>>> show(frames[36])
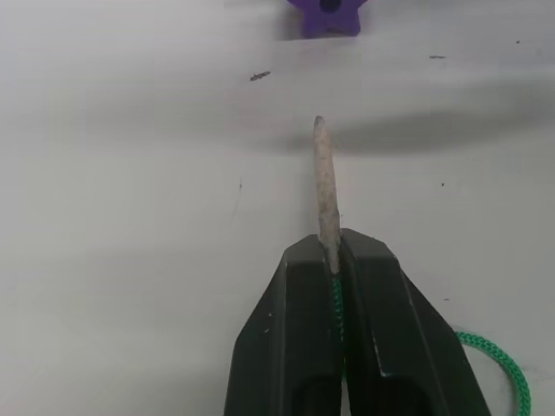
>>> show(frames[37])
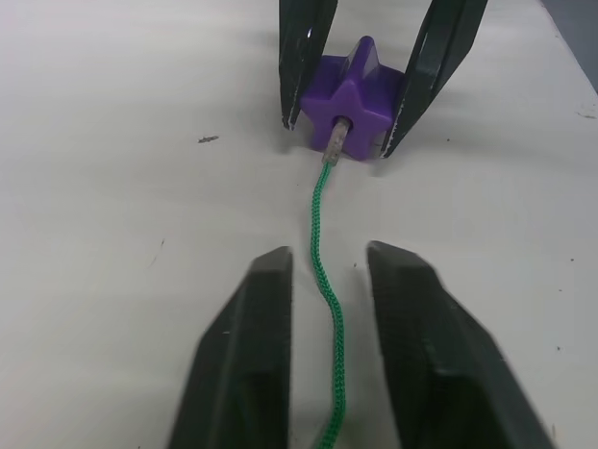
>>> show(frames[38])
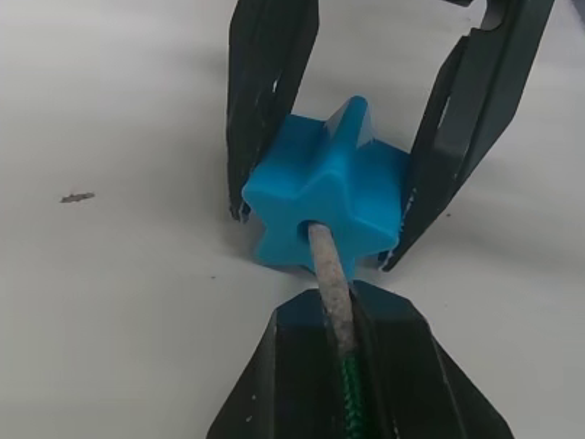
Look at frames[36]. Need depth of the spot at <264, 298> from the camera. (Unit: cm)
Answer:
about 7.4 centimeters
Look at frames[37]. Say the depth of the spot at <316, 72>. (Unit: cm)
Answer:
about 12.8 centimeters
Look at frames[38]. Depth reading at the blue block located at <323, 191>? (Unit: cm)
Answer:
about 11.1 centimeters
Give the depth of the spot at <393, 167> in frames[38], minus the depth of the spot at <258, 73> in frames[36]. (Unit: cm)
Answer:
-4.1 centimeters
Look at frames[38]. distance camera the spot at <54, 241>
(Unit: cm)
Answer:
about 12.8 centimeters
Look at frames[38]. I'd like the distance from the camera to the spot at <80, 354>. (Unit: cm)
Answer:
about 10.9 centimeters
